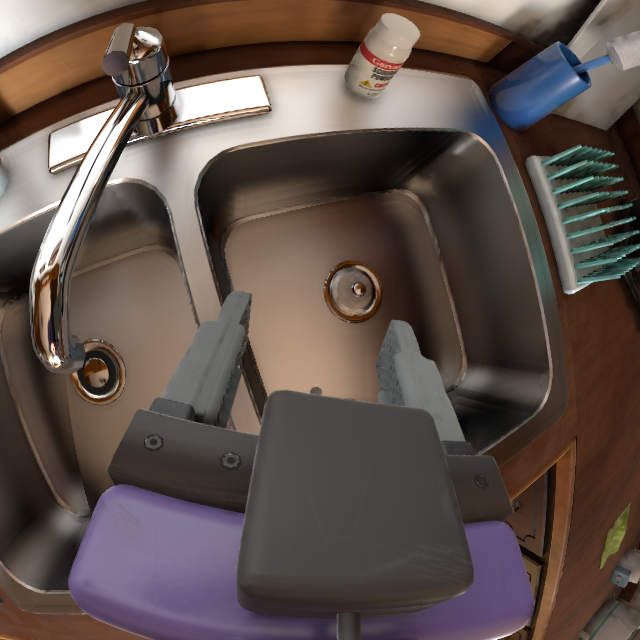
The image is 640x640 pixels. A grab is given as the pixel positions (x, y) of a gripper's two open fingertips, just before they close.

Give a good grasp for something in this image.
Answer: [[356, 31], [415, 65]]

